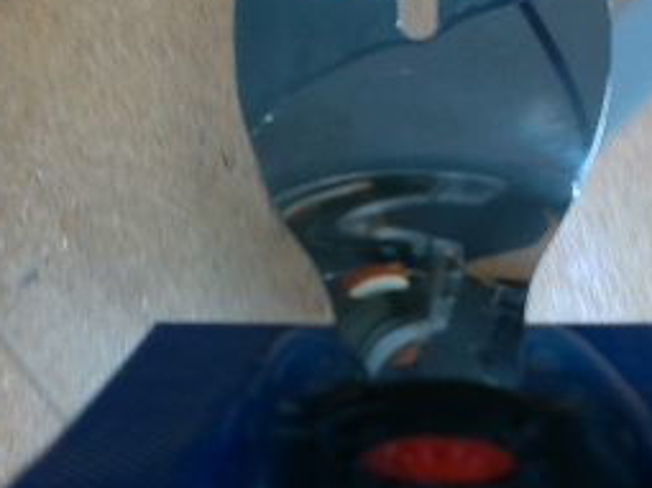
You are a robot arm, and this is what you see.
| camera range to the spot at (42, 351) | 26.7 cm |
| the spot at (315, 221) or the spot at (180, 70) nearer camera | the spot at (315, 221) |
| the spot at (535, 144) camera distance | 10.6 cm |
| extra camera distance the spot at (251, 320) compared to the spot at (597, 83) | 15.7 cm |
